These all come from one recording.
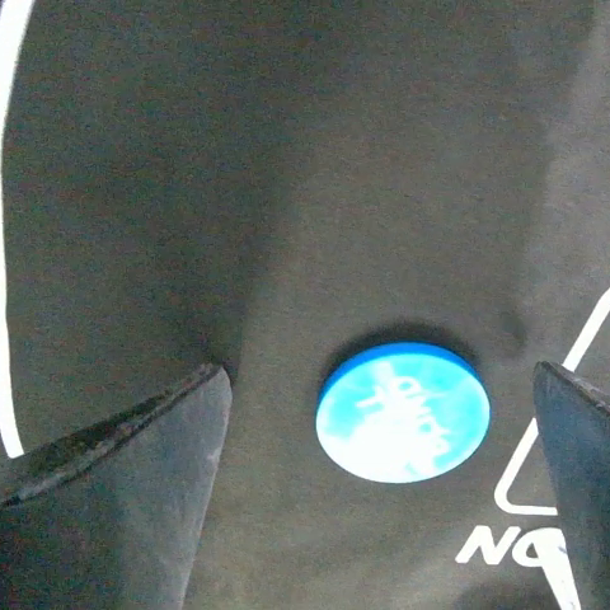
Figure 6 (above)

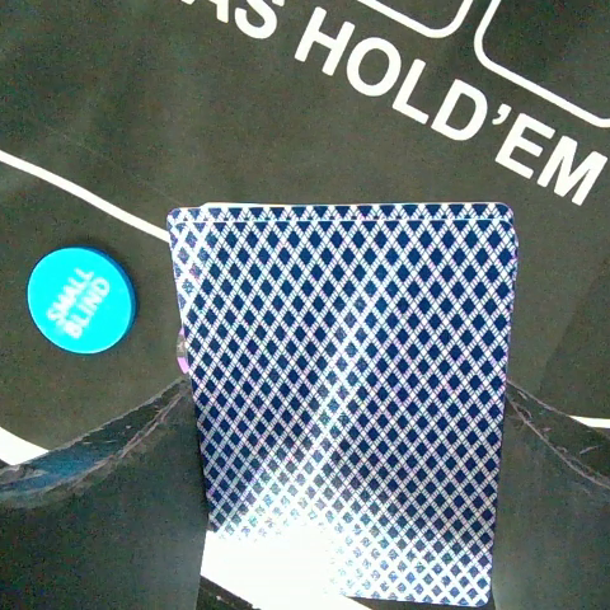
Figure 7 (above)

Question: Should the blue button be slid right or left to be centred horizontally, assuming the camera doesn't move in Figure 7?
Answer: right

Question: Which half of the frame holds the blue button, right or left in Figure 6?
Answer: right

